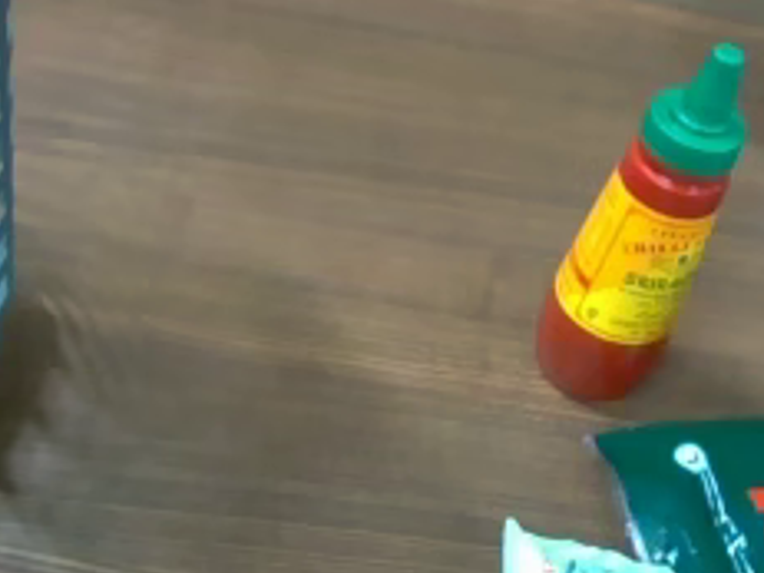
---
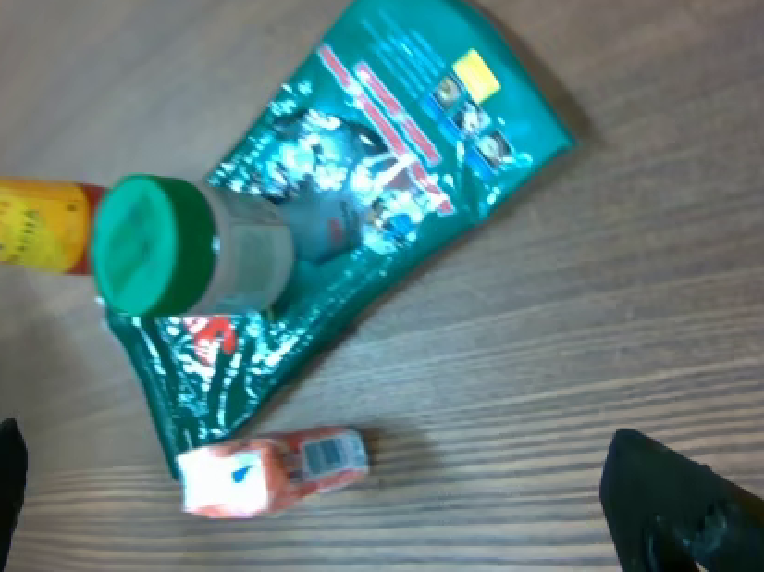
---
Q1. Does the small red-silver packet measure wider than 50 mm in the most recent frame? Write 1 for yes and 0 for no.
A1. 0

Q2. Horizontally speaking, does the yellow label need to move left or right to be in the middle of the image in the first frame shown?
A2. Left.

